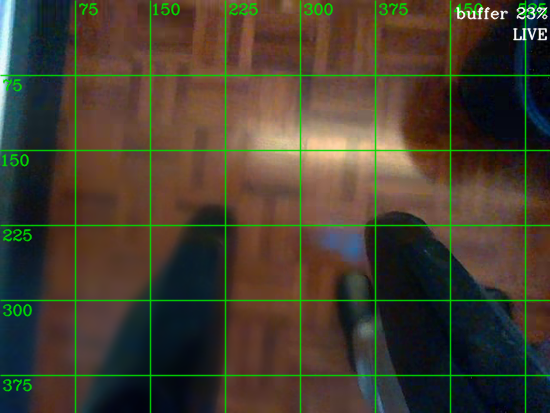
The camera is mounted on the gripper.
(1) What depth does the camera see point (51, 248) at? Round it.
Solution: 67 centimeters
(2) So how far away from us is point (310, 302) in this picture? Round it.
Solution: 64 centimeters
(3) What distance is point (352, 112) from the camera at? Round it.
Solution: 65 centimeters
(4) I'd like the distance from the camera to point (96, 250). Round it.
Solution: 66 centimeters
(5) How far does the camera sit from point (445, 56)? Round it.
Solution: 65 centimeters
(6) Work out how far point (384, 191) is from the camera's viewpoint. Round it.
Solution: 64 centimeters
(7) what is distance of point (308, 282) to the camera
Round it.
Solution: 64 centimeters
